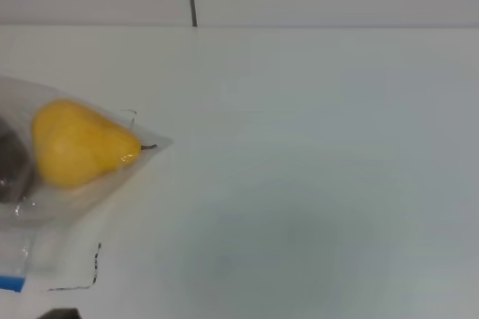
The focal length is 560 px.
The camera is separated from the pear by 0.495 meters.
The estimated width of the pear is 0.075 meters.
